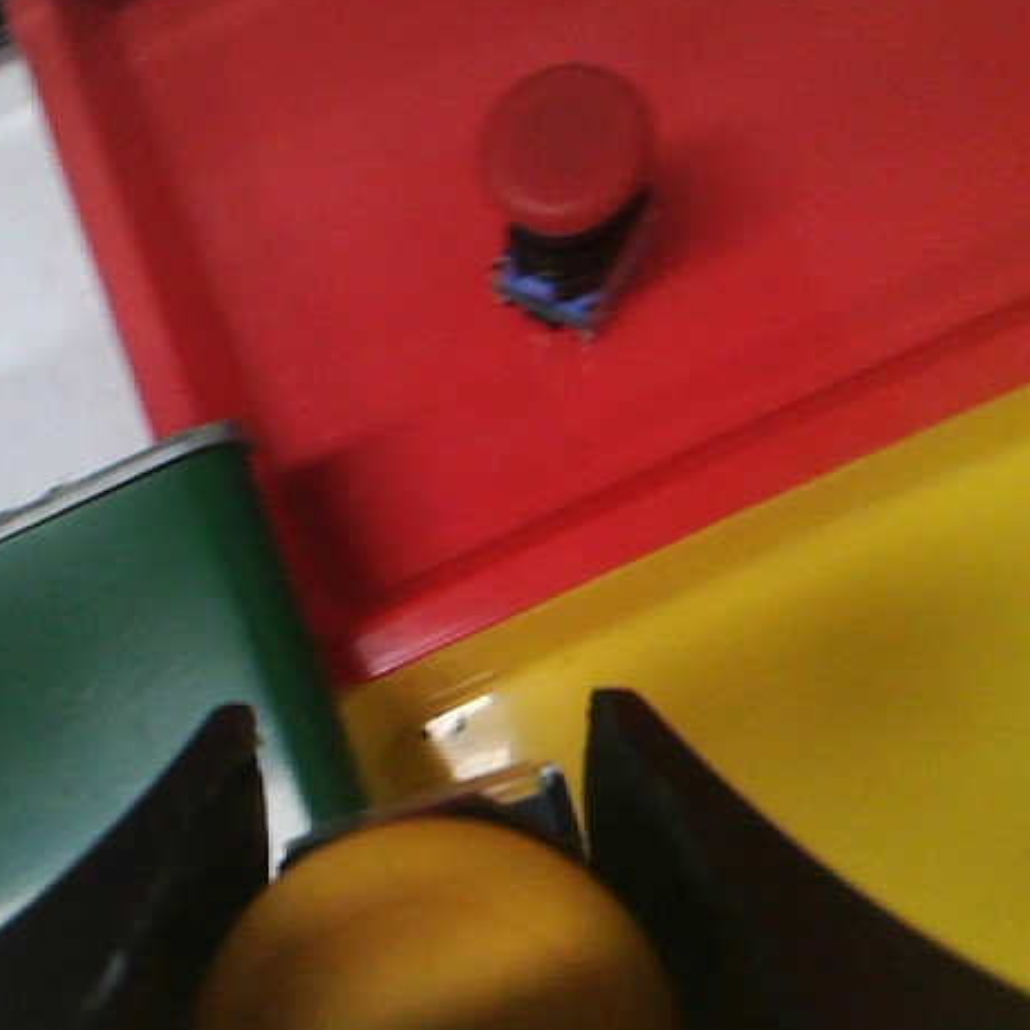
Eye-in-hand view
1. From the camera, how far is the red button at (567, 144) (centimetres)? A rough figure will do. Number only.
24
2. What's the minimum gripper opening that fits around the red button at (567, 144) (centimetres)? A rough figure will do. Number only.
4
